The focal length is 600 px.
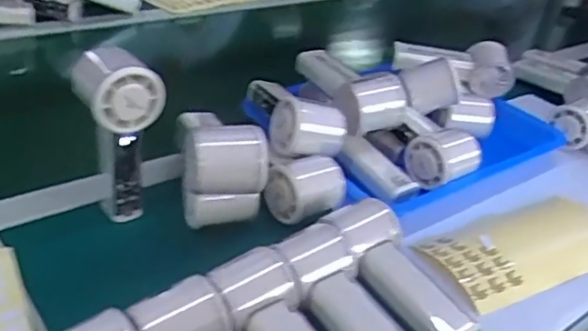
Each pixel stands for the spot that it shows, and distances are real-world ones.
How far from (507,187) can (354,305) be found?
0.297 metres

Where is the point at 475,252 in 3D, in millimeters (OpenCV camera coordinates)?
(167, 80, 550)

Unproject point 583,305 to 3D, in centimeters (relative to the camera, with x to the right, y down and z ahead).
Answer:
(26.0, 12.6, 53.6)

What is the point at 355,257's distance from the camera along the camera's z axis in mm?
492

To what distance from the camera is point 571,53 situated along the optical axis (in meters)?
1.141

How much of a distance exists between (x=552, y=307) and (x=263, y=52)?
0.761 m

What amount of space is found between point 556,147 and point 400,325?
1.303ft

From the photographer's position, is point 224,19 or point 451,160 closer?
point 451,160

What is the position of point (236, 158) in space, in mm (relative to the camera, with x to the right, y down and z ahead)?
(-47, -6, 487)

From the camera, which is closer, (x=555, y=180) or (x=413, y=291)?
(x=413, y=291)

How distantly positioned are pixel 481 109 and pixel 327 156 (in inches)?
9.66

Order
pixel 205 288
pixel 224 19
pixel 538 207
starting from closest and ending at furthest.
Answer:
pixel 205 288 < pixel 538 207 < pixel 224 19

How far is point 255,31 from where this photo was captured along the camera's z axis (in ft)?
3.957

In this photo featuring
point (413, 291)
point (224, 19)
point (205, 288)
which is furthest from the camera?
point (224, 19)

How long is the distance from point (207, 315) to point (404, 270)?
0.179 m

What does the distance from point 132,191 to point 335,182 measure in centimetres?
18.9

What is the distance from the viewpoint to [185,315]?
0.402 meters

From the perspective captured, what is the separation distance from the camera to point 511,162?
675 mm

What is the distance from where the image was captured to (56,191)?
1.863 feet

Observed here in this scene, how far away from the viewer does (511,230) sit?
2.067 feet

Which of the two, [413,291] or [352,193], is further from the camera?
[352,193]

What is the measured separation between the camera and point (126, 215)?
1.785ft

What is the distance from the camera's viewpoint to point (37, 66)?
0.972 meters
